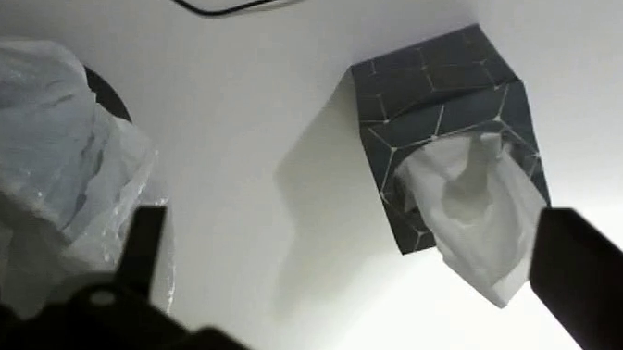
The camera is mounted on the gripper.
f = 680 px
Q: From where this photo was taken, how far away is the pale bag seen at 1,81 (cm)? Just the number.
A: 37.0
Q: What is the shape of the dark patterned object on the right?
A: It is a box with flat sides and straight edges.
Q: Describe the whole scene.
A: A dark grey tissue box with a pattern of pale lines sits on a white surface, with a white tissue sticking out of it. A pale, see-through plastic bag is on the left, with part of a dark round edge showing behind it. Black gripper parts show at the bottom and right edges, and a thin black cable is at the top.
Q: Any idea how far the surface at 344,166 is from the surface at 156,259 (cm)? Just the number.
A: 51.1
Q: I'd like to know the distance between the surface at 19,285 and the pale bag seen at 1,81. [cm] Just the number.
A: 26.4
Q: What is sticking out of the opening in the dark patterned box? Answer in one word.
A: Tissue
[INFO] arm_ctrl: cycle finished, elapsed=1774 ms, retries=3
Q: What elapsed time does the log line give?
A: 1774 ms
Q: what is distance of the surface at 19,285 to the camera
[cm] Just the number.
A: 57.1
